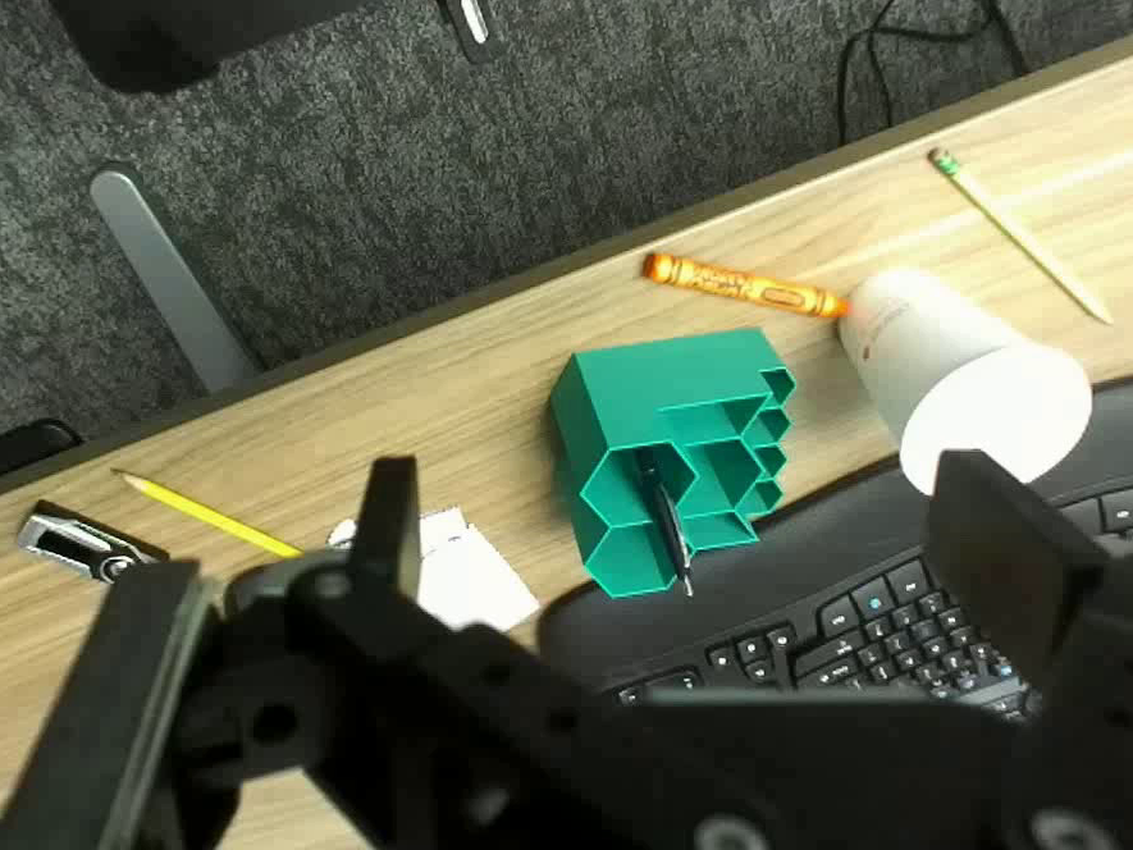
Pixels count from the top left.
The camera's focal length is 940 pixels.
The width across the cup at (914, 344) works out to 8.9 cm.
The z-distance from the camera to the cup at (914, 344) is 46.8 cm.
